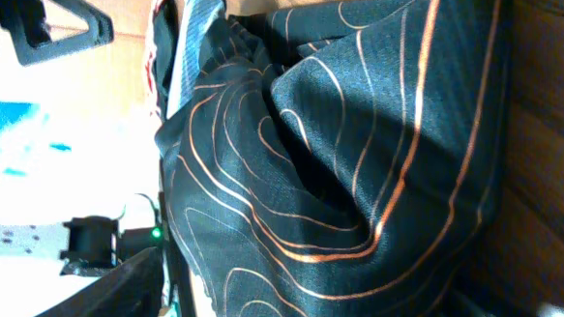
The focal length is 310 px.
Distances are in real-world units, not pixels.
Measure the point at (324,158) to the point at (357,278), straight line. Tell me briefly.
2.9 centimeters or so.

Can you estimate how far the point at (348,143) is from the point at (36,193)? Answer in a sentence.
The distance is about 113.0 centimeters.

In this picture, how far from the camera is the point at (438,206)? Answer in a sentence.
It's 6.4 centimeters away.

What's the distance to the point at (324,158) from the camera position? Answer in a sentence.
I'd say 7.9 centimeters.

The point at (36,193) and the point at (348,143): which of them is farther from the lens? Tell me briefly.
Looks like the point at (36,193).

